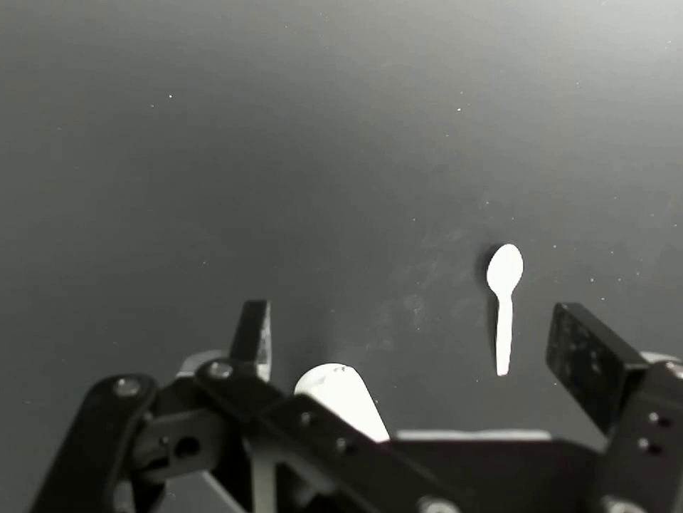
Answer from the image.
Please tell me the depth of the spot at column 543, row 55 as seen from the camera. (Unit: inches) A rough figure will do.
roughly 17 inches
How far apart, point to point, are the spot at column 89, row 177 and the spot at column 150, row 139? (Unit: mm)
roughly 57 millimetres
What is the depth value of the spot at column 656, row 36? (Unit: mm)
roughly 437 millimetres
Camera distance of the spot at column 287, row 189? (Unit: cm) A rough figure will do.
roughly 43 centimetres
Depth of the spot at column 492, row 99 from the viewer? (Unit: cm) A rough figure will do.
roughly 43 centimetres
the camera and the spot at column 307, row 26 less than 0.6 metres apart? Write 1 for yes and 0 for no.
1
